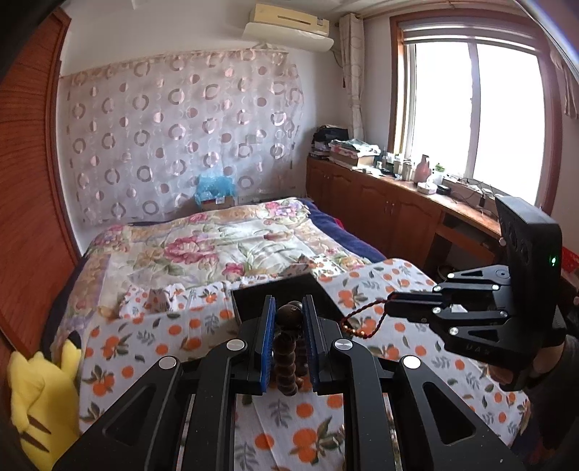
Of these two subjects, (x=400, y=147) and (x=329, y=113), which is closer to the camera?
(x=400, y=147)

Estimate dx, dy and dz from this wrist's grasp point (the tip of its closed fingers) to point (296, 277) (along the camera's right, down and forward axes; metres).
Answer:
(0.012, 0.013, 0.209)

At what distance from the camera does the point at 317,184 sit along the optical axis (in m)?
2.191

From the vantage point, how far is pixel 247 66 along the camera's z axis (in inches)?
58.74

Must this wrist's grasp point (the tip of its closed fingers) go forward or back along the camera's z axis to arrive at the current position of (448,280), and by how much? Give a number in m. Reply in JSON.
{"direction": "forward", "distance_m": 0.045}

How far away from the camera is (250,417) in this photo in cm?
19.7

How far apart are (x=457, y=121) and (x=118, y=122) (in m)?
2.753

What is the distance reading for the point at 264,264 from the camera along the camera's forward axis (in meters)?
0.939

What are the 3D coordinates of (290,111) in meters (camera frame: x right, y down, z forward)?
(0.010, -1.304, 1.876)

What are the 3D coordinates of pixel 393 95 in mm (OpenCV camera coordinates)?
(930, -1352, 1489)

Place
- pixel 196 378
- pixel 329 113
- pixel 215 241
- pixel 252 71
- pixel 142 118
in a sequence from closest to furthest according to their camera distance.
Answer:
pixel 196 378 < pixel 215 241 < pixel 142 118 < pixel 252 71 < pixel 329 113

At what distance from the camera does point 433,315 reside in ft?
0.474

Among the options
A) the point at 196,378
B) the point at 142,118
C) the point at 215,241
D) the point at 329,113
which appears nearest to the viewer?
the point at 196,378

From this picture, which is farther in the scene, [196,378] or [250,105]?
[250,105]

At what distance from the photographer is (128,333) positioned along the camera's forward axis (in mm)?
269

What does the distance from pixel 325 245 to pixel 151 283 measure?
0.822 metres

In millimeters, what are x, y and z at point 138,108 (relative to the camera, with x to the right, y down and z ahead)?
(-1251, -1140, 1260)

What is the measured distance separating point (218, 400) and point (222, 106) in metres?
2.091

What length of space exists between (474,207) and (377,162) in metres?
0.912

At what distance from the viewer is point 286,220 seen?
134.6 cm

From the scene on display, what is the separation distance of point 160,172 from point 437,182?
2.249 m

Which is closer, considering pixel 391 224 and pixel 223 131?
pixel 391 224

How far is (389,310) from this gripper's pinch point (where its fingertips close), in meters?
0.105

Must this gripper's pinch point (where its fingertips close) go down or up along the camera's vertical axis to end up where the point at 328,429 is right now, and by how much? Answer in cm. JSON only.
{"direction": "down", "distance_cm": 17.3}

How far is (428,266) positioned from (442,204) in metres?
0.471

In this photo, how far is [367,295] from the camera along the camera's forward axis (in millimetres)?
387

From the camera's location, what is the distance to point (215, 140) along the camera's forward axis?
5.756 ft
